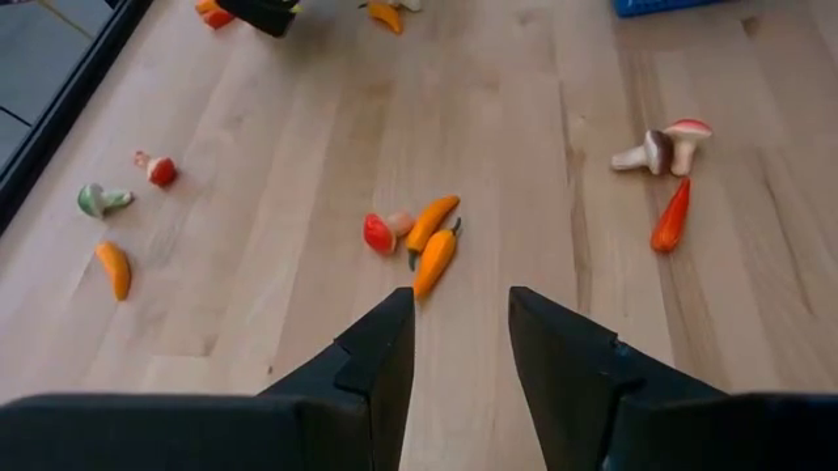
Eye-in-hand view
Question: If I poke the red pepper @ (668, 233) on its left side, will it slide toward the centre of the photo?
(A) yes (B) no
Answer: (B) no

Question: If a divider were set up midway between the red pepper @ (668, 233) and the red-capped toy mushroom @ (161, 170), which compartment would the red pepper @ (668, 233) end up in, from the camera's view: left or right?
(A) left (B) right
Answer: (B) right

